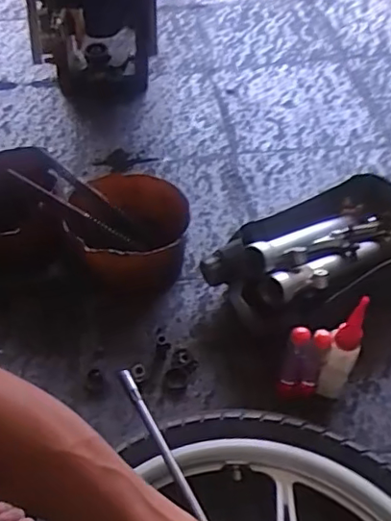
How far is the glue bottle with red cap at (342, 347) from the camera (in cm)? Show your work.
Endpoints: (363, 296), (333, 399)
Real size ≈ 13.3 cm
Size in the image = √((363 - 333)² + (399 - 296)²) = 107 px
Focal length ≈ 570 px
Distance = focal length × real size / size in the image = 570 × 13.3 / 107 = 70.9 cm
